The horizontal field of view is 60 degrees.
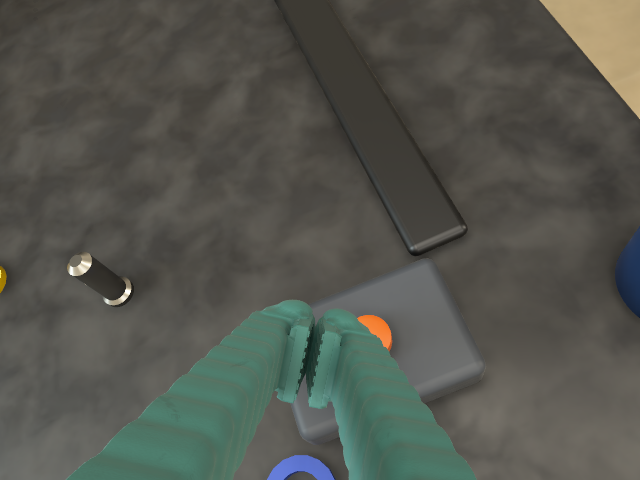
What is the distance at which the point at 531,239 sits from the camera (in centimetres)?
41.9

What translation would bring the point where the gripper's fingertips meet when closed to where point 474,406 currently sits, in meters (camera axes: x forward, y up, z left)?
(0.076, -0.053, -0.110)

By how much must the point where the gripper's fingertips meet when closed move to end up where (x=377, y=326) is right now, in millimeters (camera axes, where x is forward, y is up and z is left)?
(62, 3, -42)

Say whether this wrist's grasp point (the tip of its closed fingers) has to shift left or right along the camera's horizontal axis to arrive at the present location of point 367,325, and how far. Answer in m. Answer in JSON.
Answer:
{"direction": "right", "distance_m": 0.036}

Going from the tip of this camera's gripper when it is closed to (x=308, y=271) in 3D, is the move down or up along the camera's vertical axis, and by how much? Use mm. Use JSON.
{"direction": "up", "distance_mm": 34}

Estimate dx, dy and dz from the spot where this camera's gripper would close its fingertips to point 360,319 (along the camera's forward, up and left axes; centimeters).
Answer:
(6.7, 0.7, -3.2)

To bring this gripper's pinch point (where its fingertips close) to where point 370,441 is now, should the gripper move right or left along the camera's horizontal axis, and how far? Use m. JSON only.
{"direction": "right", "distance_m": 0.020}

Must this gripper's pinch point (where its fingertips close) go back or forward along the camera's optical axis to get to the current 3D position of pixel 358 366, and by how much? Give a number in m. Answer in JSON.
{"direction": "back", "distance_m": 0.075}

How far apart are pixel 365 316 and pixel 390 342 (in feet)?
0.08

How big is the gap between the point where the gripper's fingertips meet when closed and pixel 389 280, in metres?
0.11

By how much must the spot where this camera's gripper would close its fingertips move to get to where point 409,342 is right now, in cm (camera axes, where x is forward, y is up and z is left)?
(6.9, -0.8, -6.4)

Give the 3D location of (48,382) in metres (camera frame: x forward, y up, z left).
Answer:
(0.440, -0.114, 0.217)

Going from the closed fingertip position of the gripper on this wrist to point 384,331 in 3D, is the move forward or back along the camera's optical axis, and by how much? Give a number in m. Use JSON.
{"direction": "forward", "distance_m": 0.060}

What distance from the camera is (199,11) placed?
0.61 metres

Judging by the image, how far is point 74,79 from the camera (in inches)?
23.47

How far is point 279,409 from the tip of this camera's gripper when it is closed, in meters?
0.12

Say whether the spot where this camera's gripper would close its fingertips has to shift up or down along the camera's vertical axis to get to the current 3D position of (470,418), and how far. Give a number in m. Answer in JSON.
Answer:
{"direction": "down", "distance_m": 0.060}

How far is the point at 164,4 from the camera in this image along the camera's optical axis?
0.62 m

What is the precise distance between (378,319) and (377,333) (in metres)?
0.01
